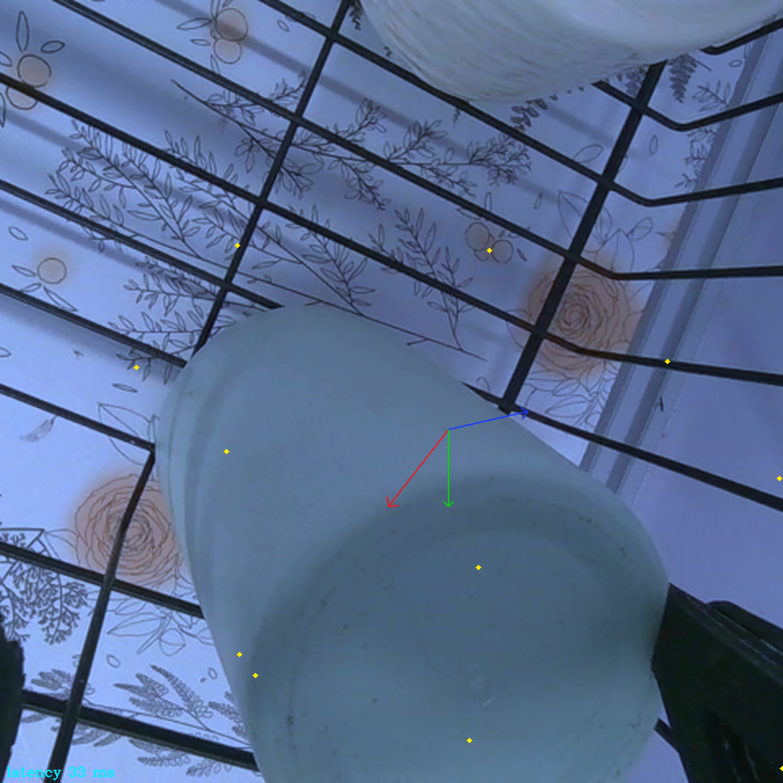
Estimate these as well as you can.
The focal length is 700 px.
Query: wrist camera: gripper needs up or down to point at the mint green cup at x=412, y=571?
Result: up
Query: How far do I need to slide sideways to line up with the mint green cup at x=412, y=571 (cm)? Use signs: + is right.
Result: 0.7
